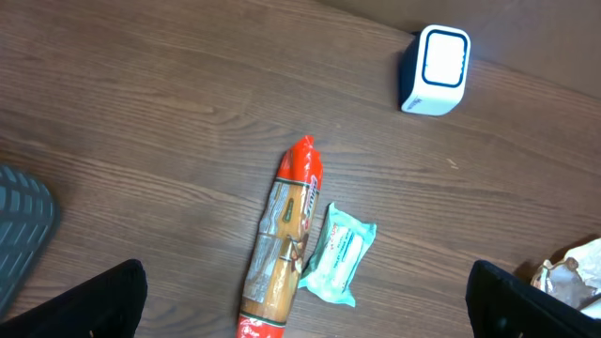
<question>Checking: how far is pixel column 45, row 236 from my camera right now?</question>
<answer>Approximately 37.8 cm.</answer>
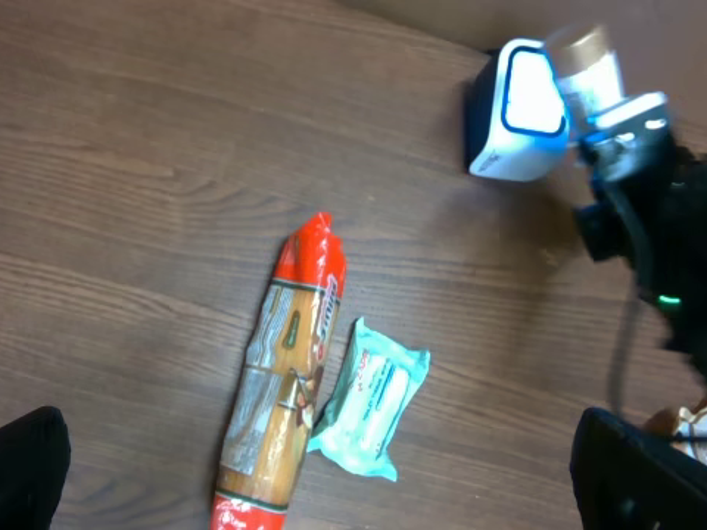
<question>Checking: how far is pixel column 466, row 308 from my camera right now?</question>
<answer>Approximately 50.7 cm.</answer>
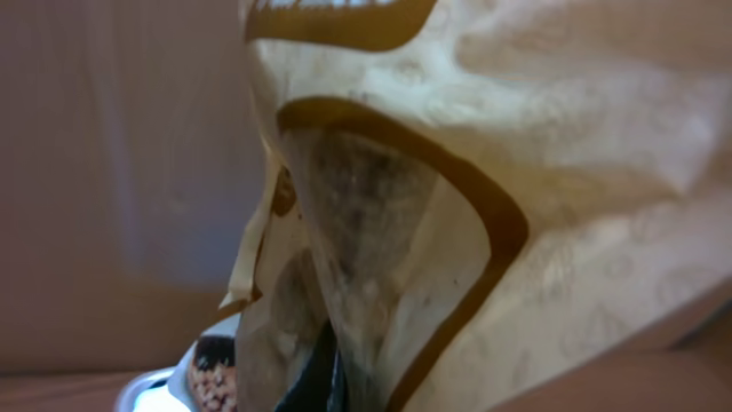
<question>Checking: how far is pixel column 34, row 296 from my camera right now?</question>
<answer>Approximately 34.3 cm.</answer>
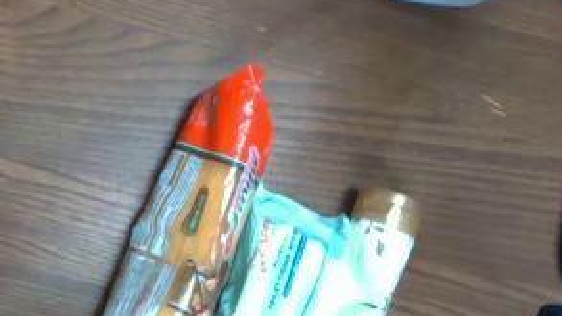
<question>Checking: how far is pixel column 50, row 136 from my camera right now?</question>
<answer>Approximately 43.1 cm.</answer>
